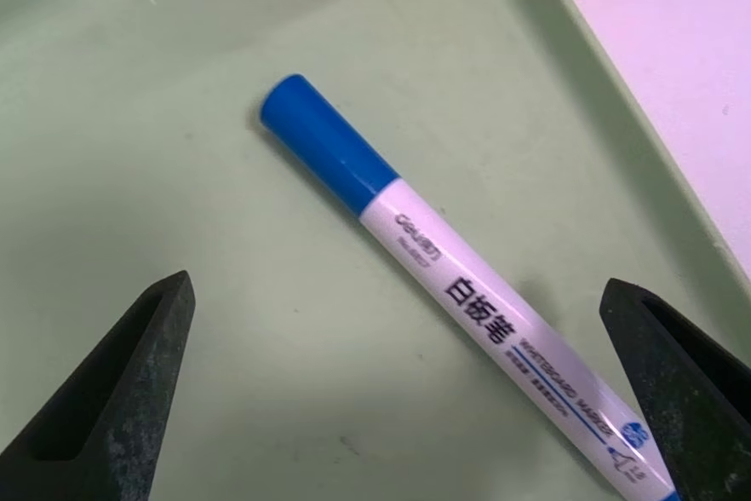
### I'm curious how wide the blue cap near (299,116) is. (in meters)
0.015

### Camera distance of the marker near (522,343), in meters?
0.132

### How big is the blue cap near (299,116) along its longest side, in meters?
0.037

### Measure the straight-line distance from the marker near (522,343) to the blue cap near (299,116). (in meters)
0.079

